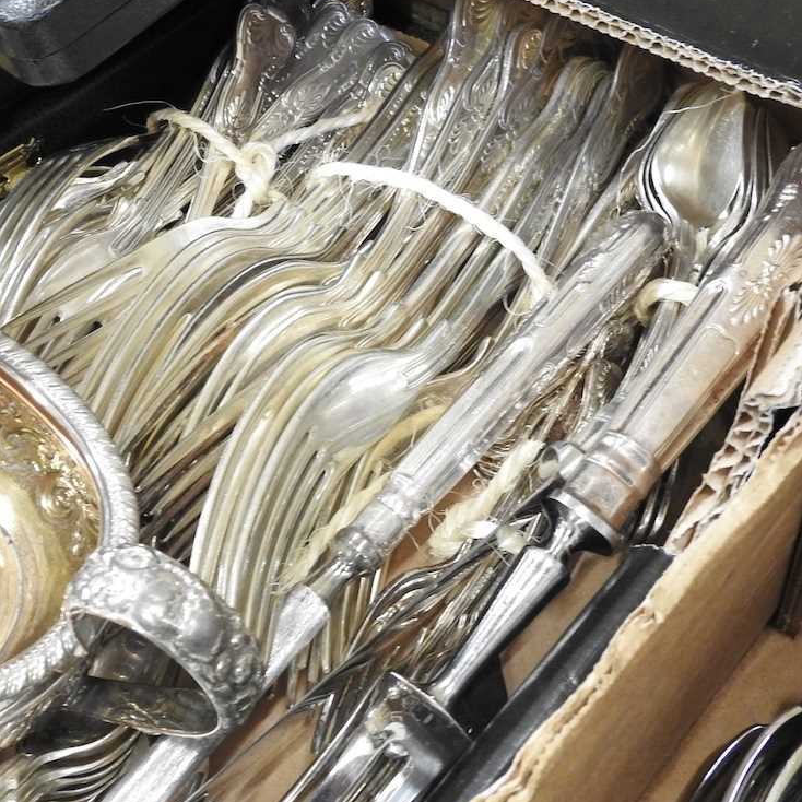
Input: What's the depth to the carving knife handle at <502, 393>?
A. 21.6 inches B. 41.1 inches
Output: A. 21.6 inches
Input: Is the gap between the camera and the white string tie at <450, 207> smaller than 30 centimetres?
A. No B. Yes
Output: A. No
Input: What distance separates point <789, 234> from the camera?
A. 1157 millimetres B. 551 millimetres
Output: B. 551 millimetres
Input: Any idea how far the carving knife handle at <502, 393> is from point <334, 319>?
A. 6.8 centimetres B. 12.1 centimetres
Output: A. 6.8 centimetres
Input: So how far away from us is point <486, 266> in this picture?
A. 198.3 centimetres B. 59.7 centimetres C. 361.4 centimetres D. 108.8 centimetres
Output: B. 59.7 centimetres
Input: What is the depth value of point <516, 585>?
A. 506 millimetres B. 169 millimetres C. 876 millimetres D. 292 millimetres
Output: A. 506 millimetres
